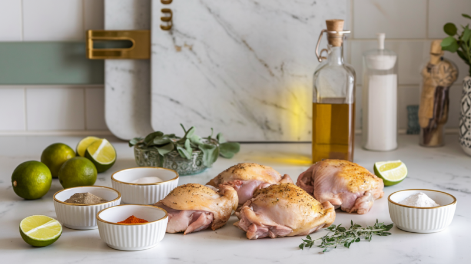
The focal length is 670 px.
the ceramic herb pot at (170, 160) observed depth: 114.7 cm.
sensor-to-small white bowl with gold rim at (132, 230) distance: 86.1 cm.
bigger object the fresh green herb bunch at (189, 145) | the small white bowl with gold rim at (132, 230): The fresh green herb bunch.
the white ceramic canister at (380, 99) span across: 6.6 cm.
